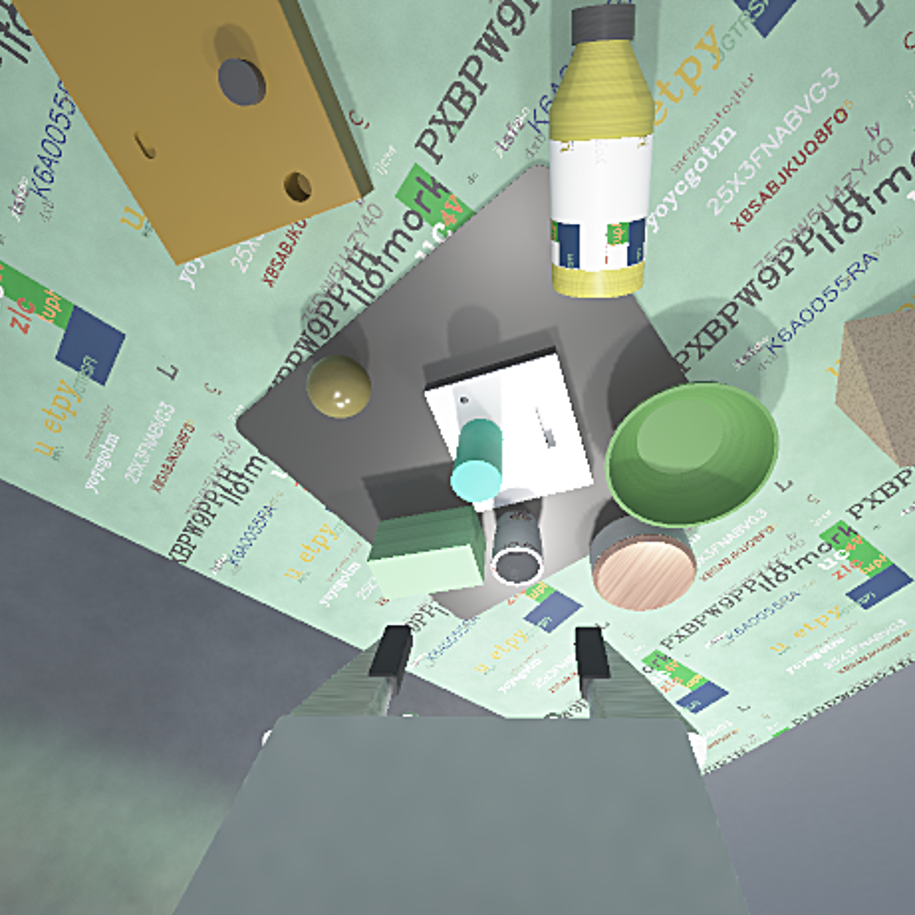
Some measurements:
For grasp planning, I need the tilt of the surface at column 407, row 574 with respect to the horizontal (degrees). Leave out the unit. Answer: 0
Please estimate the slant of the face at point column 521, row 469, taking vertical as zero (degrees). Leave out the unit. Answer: 90
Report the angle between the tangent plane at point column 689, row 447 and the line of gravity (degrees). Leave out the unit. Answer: 90
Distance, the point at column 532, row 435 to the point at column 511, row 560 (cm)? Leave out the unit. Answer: 11.3
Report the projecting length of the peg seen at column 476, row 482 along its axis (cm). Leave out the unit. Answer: 5.6
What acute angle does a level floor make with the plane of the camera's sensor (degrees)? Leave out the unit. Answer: 33
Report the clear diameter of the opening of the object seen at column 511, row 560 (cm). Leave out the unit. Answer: 3.4
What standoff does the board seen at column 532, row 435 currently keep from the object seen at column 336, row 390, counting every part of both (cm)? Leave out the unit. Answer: 3.5
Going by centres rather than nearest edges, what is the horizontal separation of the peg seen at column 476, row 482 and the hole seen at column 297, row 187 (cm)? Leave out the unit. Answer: 19.1
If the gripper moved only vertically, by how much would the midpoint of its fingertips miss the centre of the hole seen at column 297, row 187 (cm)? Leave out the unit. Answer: 15.4
